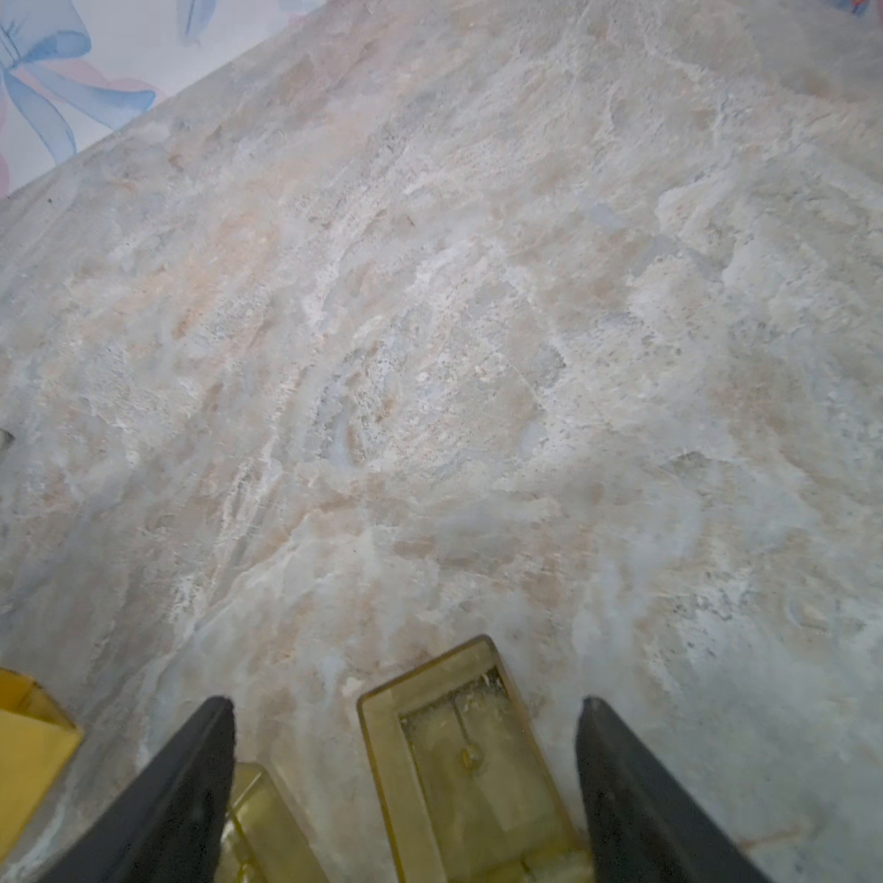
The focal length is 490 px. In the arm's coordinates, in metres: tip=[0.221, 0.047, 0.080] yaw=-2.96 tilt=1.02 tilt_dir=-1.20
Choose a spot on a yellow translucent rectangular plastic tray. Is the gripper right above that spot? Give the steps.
Yellow translucent rectangular plastic tray: pixel (455, 764)
Where the gripper would land: (483, 736)
Gap right in the image ≈ -0.009 m
Gap up in the image ≈ -0.007 m
Image right, in the arm's axes = (cos(yaw), sin(yaw)) = (cos(-2.96), sin(-2.96)) = (-0.984, -0.181)
Image up, in the arm's axes = (-sin(yaw), cos(yaw)) = (0.181, -0.984)
Move = gap right * image right + gap up * image up = -0.009 * (-0.984, -0.181) + (-0.007) * (0.181, -0.984) = (0.008, 0.009) m
New position = tip + move = (0.221, 0.047) + (0.008, 0.009) = (0.229, 0.056) m
Distance to move = sqrt(0.008^2 + 0.009^2) = 0.012 m
Lined up (within 0.02 m)? 0.012 < 0.02, so yes
